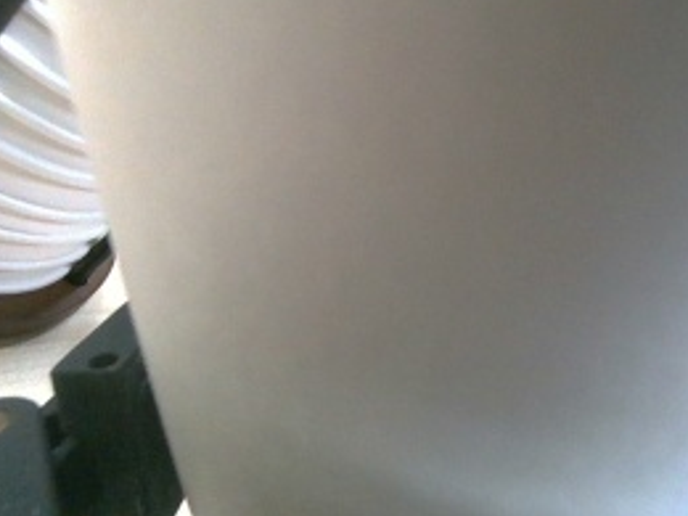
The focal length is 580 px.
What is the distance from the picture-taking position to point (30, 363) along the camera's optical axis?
0.205 m

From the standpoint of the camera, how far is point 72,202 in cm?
17.9

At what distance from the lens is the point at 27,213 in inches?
6.84

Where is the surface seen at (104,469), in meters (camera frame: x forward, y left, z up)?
(0.077, 0.030, -0.027)

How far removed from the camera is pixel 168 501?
0.267 ft

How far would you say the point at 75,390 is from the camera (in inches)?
2.94

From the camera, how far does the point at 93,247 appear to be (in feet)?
0.696

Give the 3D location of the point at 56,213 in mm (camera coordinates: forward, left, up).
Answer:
(179, 83, 13)

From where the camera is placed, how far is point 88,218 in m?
0.189

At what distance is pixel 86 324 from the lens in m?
0.229

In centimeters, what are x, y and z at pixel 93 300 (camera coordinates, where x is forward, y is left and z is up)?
(23.8, 9.6, -1.6)

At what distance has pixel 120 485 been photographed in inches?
3.05
